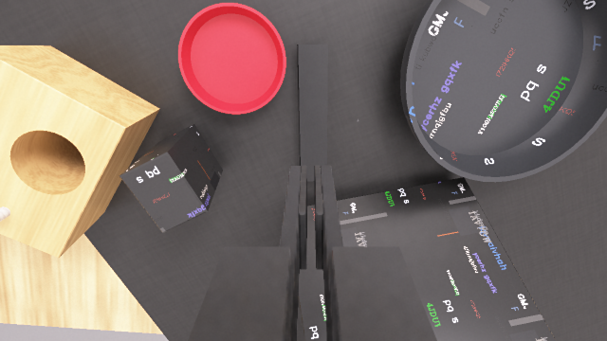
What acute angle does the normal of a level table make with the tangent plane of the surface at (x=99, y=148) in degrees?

Around 90°

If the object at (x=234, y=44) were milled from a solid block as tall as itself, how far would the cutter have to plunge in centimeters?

Around 0.9 cm

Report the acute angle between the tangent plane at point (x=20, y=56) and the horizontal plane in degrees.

Around 90°

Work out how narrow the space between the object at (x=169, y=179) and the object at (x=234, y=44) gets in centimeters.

Around 1.7 cm

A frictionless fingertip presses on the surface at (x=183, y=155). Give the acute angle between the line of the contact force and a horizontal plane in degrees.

Around 0°

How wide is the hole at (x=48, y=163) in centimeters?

Around 3.1 cm

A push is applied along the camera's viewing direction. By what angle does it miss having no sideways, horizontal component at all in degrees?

Around 21°

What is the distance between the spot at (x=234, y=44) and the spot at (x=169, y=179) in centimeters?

Around 8.5 cm

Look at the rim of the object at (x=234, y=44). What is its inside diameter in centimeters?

Around 5.4 cm

